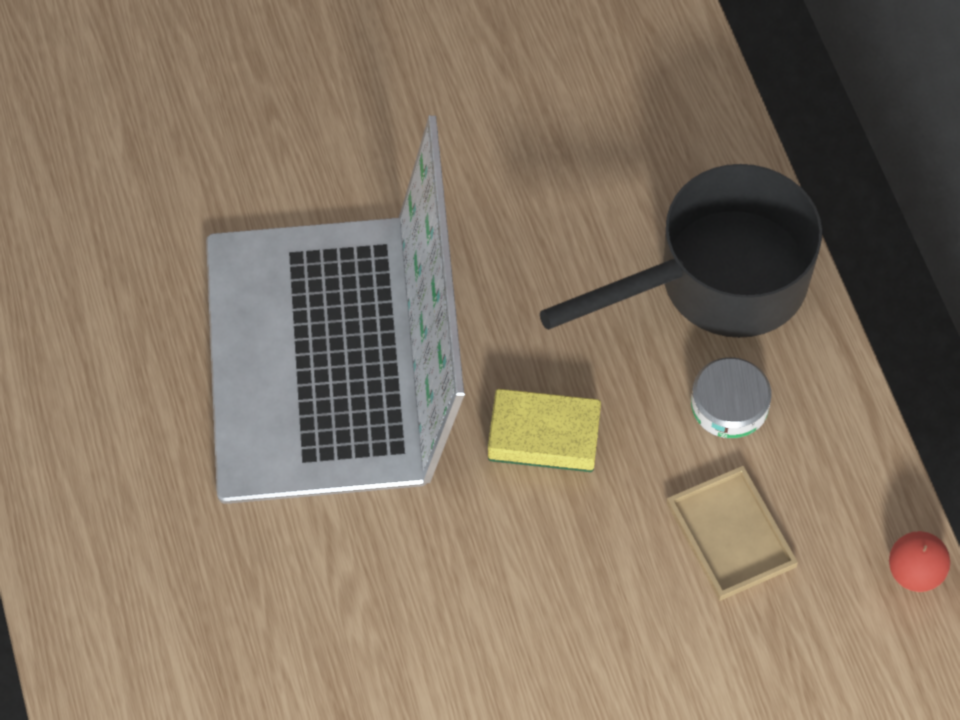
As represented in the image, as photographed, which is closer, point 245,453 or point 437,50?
point 245,453

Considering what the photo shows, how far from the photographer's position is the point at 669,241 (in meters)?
2.435

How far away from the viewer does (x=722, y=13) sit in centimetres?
269.3

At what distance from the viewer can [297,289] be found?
8.224 ft

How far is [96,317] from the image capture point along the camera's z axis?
8.227 feet

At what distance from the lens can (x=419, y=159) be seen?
2425mm

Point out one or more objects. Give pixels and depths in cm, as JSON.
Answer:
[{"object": "laptop", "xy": [335, 349], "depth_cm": 247.1}, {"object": "sponge", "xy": [544, 430], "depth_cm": 240.2}]

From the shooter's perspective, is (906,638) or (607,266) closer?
(906,638)

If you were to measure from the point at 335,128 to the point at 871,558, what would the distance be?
797 mm

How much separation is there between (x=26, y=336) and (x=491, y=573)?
23.26 inches

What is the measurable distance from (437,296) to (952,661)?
2.131 feet

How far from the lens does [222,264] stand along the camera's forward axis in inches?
99.36

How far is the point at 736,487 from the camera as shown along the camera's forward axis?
239.9 centimetres

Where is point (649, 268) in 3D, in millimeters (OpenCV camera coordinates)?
(183, -99, 2418)

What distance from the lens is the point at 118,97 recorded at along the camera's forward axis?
2.645 m

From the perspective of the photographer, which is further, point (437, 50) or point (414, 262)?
point (437, 50)

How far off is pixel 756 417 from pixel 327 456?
0.462m

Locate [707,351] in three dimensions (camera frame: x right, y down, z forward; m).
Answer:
(0.251, -0.009, 2.479)
